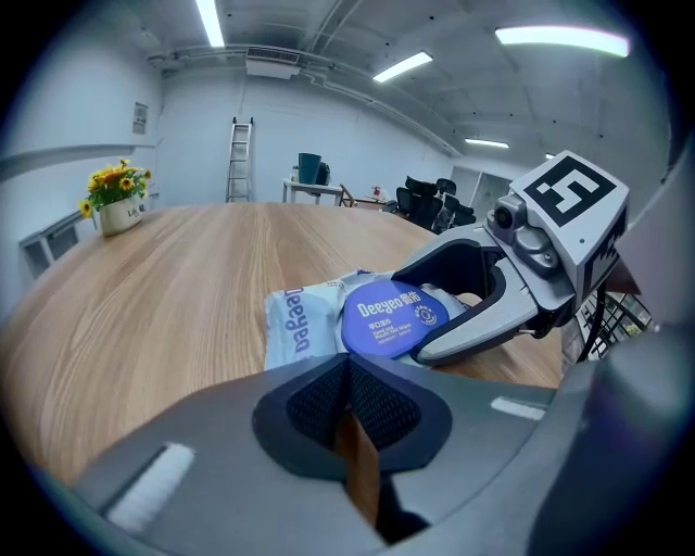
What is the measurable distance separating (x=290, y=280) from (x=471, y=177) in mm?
6456

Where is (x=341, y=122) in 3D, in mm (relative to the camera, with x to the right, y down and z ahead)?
(-98, -3319, 2824)

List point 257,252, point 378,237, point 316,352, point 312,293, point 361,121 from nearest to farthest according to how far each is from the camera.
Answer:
point 316,352 → point 312,293 → point 257,252 → point 378,237 → point 361,121

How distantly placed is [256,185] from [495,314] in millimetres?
3887

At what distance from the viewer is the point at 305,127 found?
8.684ft

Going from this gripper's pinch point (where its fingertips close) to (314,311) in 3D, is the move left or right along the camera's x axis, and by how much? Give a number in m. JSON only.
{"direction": "left", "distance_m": 0.031}

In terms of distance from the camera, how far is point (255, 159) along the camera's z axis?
2.610 m

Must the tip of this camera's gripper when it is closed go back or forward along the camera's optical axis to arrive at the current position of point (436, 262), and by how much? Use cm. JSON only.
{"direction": "forward", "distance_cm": 4.3}

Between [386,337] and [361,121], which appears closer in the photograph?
[386,337]

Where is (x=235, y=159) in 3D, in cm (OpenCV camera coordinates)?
(-212.1, -219.0, 239.1)

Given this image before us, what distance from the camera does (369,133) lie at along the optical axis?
3.163 meters

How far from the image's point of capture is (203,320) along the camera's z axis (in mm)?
113

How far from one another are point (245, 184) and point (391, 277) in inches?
148.78

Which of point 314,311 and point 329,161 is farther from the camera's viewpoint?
point 329,161

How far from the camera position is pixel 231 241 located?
240 millimetres

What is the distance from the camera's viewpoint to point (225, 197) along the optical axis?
2713 millimetres

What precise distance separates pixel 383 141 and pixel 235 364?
4831 millimetres

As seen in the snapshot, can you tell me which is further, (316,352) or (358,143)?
(358,143)

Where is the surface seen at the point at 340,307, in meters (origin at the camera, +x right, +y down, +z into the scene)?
(-0.004, 0.027, 0.126)

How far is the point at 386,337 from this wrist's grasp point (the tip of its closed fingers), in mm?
22

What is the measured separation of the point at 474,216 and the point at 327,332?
3.689 meters

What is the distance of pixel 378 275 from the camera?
175mm

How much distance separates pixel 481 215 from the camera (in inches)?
158.85

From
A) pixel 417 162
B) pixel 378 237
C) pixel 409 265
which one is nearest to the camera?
pixel 409 265

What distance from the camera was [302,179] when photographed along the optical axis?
1413 millimetres

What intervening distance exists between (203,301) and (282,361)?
10.7cm

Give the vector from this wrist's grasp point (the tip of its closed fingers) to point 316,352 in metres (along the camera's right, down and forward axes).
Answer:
(-0.027, -0.001, -0.009)
